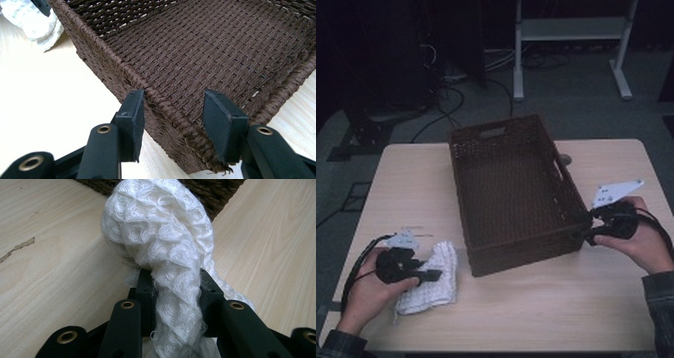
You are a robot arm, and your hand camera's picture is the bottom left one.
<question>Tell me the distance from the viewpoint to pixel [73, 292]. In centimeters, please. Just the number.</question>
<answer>13.2</answer>
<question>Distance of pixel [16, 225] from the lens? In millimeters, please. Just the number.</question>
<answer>143</answer>
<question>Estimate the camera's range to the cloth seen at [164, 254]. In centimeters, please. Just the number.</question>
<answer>7.6</answer>
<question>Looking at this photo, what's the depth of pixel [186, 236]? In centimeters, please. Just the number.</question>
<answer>8.0</answer>
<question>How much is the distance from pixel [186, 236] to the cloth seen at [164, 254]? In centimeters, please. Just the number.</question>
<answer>1.5</answer>
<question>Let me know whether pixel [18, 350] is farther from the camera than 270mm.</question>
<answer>No.</answer>
